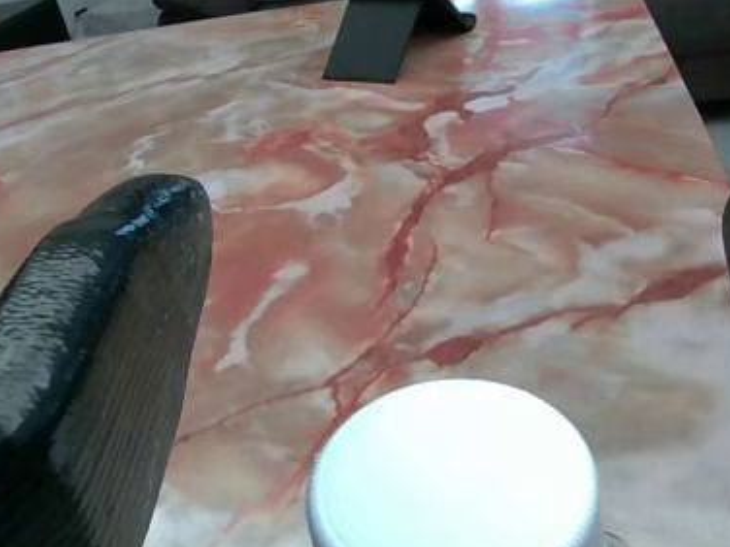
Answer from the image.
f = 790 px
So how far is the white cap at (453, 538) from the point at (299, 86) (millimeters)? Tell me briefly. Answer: The estimated distance from the point at (299, 86) to the white cap at (453, 538) is 520 mm.
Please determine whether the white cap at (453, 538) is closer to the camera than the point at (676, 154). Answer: yes
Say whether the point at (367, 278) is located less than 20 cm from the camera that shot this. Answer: no
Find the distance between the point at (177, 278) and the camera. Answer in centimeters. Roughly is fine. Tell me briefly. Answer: Measured from the camera, the point at (177, 278) is 9 cm away.
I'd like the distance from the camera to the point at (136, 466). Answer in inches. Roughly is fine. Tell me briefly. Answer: In this image, the depth of the point at (136, 466) is roughly 3 in.
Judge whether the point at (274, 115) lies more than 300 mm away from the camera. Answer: yes
